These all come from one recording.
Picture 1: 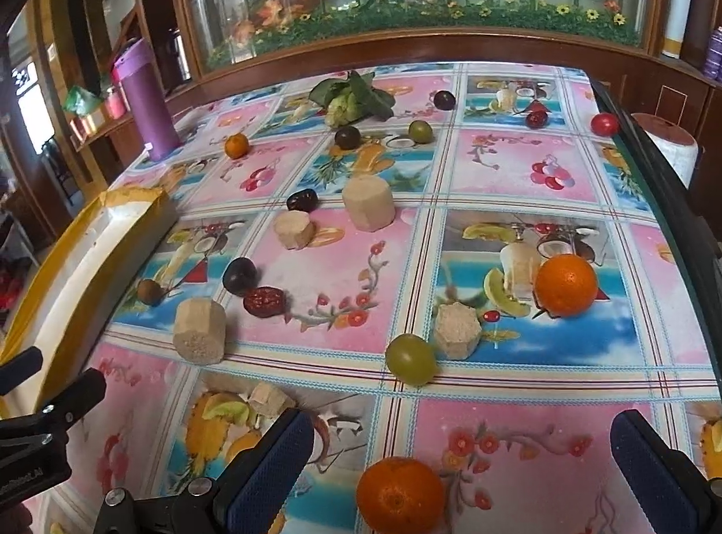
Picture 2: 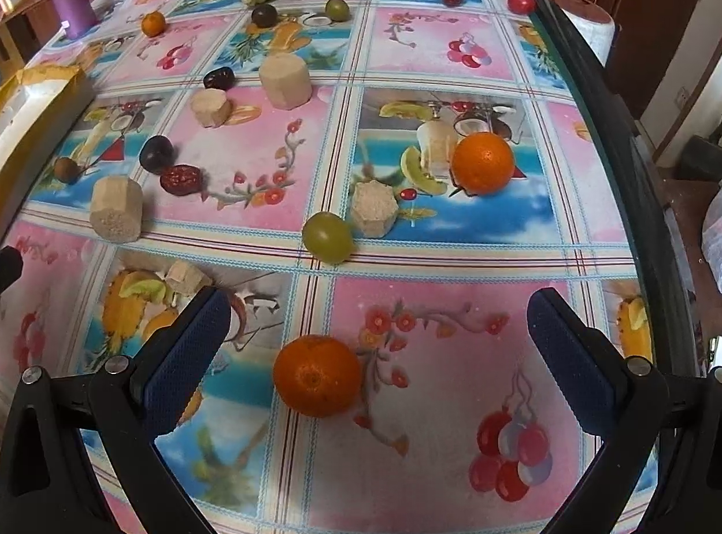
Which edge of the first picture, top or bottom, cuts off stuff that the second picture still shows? bottom
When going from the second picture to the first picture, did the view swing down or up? up
